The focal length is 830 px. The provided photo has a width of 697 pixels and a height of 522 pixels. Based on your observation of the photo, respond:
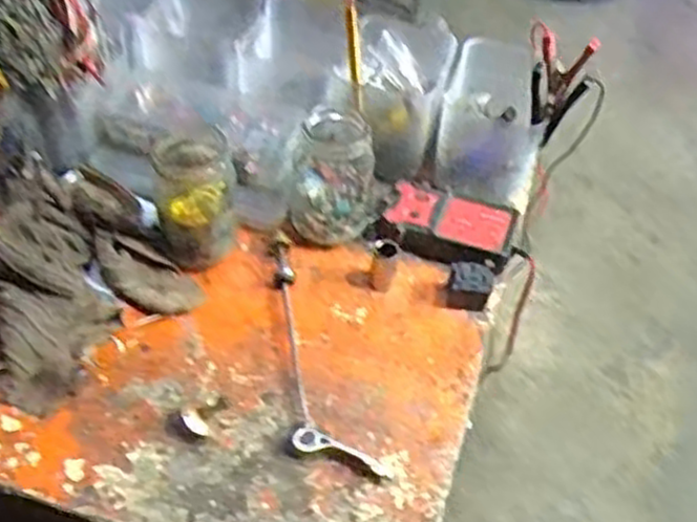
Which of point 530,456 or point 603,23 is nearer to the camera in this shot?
point 530,456

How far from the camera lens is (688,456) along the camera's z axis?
43.15 inches

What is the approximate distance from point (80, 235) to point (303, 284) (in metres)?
0.175

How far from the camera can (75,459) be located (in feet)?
1.770

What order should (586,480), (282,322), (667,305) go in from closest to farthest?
(282,322) → (586,480) → (667,305)

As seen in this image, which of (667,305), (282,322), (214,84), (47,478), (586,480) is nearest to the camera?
(47,478)

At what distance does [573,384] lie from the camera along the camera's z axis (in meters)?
1.169

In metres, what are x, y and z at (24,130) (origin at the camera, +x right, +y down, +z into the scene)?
(-0.258, -0.104, 0.660)

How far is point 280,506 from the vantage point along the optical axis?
530 millimetres

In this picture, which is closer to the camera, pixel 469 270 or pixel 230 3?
pixel 469 270

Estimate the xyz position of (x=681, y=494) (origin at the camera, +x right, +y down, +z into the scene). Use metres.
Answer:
(0.428, 0.300, 1.066)

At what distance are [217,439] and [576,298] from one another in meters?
0.893

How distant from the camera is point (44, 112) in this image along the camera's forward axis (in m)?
0.647

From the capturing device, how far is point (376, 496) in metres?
0.537

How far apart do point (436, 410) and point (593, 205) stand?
32.60 inches

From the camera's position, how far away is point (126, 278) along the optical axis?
62.3 cm

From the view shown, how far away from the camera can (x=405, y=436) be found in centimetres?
57.0

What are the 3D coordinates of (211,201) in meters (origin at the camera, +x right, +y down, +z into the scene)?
(-0.104, -0.045, 0.627)

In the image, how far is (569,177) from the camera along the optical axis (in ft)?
4.237

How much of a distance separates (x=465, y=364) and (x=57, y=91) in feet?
1.214

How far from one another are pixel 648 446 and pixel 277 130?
28.04 inches

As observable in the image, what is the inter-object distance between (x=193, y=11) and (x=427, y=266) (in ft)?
1.111

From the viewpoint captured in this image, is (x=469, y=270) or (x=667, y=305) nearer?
(x=469, y=270)
